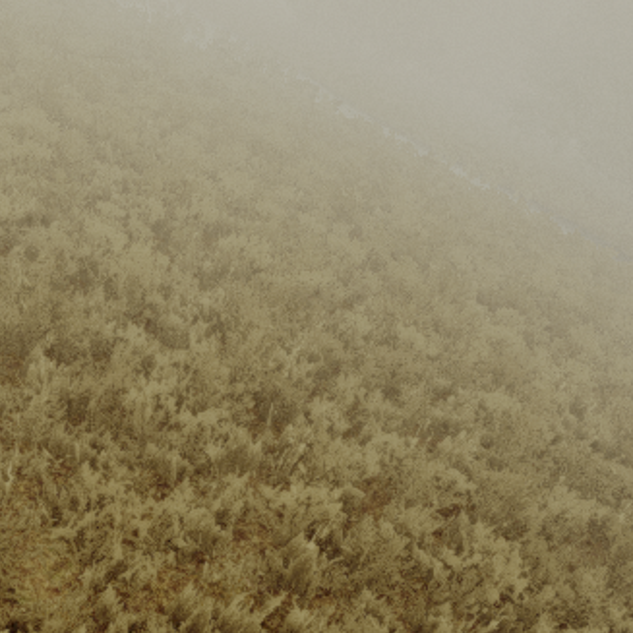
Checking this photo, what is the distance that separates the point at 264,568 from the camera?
4.22 m

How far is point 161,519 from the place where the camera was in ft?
13.2

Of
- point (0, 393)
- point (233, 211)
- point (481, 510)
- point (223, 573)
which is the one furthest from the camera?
point (233, 211)

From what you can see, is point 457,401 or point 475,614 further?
point 457,401

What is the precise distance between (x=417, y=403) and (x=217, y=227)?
13.6ft

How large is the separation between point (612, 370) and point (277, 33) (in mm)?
34444

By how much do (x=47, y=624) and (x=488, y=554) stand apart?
136 inches

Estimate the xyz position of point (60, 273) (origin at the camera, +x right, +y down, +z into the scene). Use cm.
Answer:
(-238, -39, 576)

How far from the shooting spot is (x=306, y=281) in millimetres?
7690

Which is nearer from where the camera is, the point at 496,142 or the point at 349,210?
the point at 349,210

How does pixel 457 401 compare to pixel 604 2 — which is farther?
pixel 604 2

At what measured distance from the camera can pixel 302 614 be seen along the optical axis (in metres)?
3.83

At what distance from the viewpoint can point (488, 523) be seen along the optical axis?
18.1 feet

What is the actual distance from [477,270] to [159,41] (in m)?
12.5

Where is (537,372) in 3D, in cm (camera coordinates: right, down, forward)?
(320, 83, 898)

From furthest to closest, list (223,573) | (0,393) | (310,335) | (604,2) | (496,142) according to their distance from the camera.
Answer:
(604,2), (496,142), (310,335), (0,393), (223,573)

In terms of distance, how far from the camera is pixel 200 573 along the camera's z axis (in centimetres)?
411

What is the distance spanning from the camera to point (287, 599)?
13.8ft

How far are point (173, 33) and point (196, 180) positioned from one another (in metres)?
14.4

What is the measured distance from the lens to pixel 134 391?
4502mm
